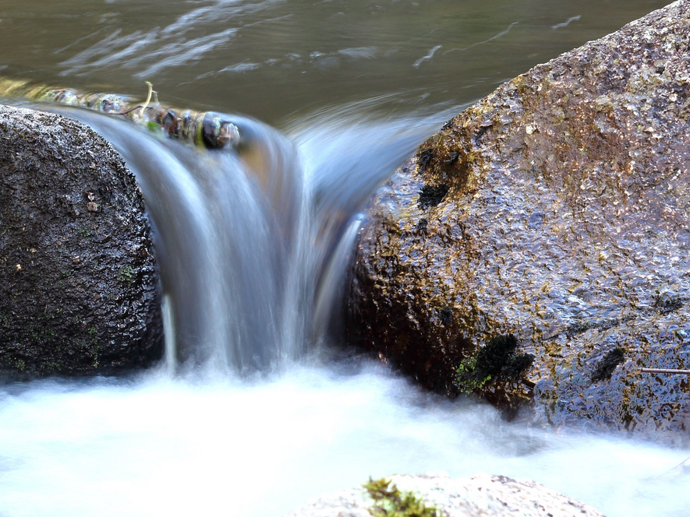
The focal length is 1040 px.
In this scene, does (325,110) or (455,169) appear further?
(325,110)

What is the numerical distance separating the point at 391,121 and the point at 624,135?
1609mm

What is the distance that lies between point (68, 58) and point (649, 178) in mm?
3652

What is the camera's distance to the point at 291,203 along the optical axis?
4856 millimetres

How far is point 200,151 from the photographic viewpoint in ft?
16.4

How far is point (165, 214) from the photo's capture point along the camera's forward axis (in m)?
4.55

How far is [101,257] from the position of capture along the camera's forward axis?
4111mm

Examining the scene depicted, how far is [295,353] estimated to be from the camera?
451 centimetres

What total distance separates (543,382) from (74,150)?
196 cm

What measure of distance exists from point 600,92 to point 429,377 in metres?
1.31

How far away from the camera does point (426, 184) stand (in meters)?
4.31

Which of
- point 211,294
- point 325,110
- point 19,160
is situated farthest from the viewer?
point 325,110

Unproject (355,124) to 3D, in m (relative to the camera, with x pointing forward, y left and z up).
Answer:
(5.42, -0.05, 0.70)

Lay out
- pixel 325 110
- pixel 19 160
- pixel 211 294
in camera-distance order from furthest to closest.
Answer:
pixel 325 110 → pixel 211 294 → pixel 19 160

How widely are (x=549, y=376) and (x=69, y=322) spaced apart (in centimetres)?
188

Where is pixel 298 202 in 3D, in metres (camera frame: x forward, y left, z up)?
(4.84, 0.22, 0.26)

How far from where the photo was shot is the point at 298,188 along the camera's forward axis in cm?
493

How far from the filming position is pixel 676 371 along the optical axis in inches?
143

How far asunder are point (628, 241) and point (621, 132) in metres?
0.47

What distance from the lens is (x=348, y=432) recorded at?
4.05m

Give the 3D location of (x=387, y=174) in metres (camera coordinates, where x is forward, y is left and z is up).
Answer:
(4.76, -0.19, 0.38)

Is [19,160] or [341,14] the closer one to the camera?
[19,160]

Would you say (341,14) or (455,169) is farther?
(341,14)
